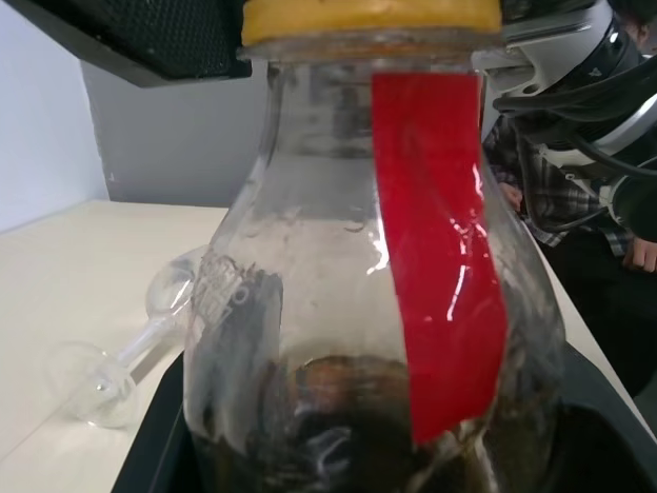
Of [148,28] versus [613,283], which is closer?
[148,28]

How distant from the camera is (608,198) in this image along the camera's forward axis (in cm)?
26.0

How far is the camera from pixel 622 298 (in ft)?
2.876

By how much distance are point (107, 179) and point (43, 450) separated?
0.671 meters

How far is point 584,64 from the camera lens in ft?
0.646

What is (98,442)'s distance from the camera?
0.267 meters

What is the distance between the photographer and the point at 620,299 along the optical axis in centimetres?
87.8

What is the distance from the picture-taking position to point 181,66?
0.231ft

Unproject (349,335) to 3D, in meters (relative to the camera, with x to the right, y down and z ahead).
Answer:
(0.003, 0.014, 0.064)

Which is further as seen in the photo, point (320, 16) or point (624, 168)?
point (624, 168)

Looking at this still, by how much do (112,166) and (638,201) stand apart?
2.768 ft

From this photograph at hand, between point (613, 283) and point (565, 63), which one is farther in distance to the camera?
point (613, 283)

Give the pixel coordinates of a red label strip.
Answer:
[440, 256]

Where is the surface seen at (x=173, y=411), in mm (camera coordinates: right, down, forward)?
(-24, 26, 64)

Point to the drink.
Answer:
(351, 435)

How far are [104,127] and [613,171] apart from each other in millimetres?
828

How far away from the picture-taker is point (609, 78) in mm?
196

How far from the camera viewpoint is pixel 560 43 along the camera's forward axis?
190 millimetres

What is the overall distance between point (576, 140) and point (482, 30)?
0.216 meters

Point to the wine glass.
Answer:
[131,351]
